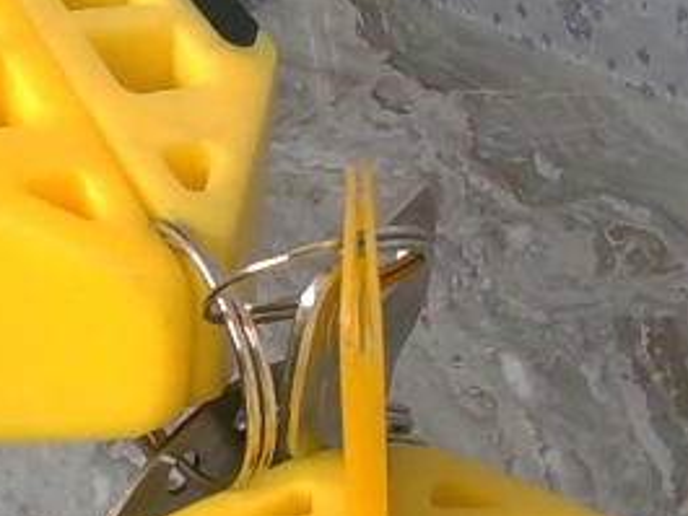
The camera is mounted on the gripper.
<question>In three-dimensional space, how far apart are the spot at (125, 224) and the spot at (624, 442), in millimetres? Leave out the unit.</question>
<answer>474</answer>
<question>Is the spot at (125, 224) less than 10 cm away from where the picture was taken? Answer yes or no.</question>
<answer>Yes.</answer>
